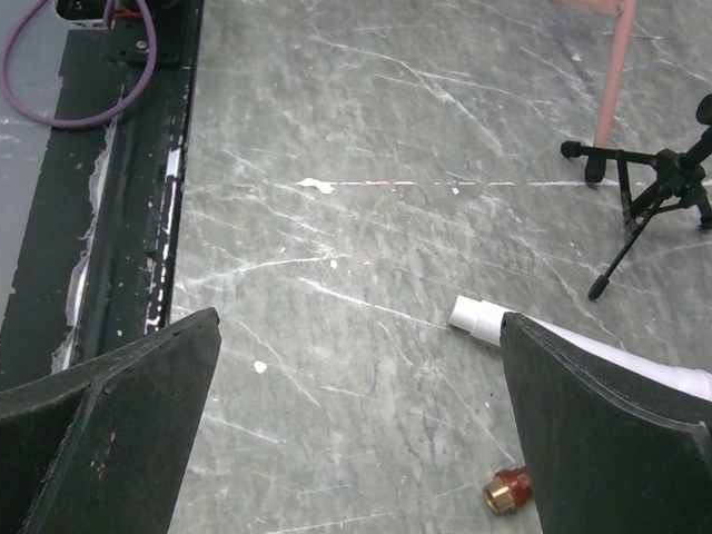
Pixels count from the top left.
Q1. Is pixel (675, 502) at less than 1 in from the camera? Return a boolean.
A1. false

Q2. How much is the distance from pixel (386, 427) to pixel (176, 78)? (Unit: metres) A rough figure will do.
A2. 0.40 m

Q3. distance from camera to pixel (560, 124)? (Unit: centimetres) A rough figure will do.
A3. 51 cm

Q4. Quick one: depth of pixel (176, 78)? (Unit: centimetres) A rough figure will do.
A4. 50 cm

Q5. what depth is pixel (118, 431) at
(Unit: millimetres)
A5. 94 mm

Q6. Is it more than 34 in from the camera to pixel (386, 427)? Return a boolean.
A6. false

